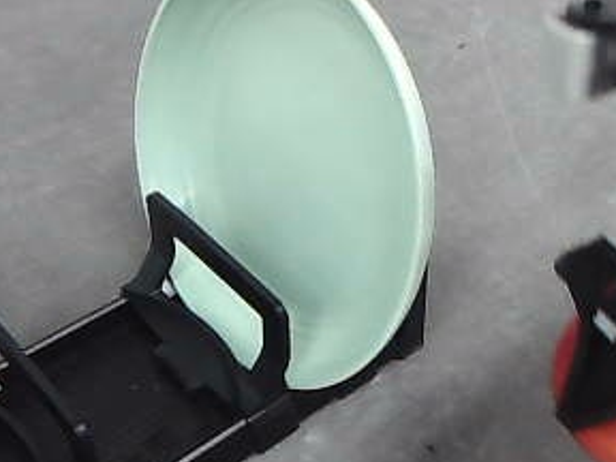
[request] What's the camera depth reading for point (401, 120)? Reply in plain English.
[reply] Close to 38.8 cm.
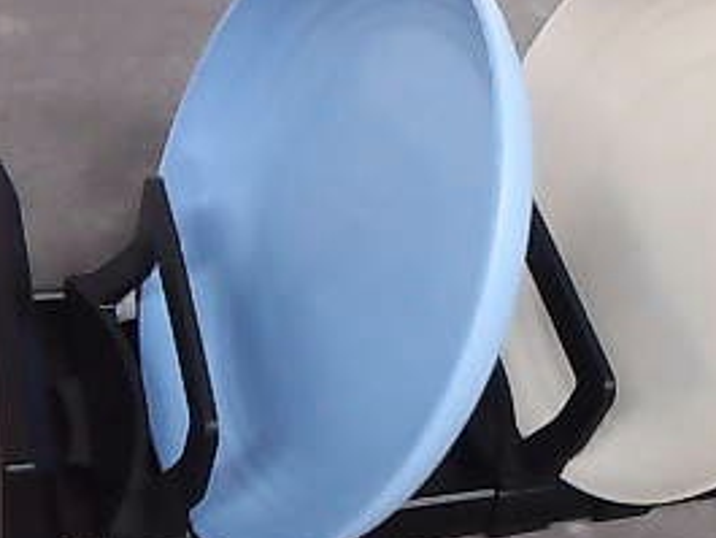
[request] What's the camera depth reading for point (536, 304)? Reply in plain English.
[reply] Close to 46.4 cm.
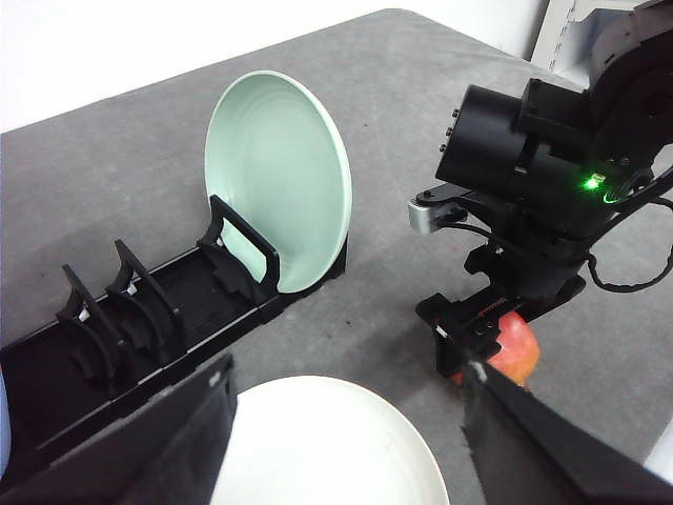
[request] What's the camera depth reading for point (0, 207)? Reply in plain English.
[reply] Close to 54.8 cm.
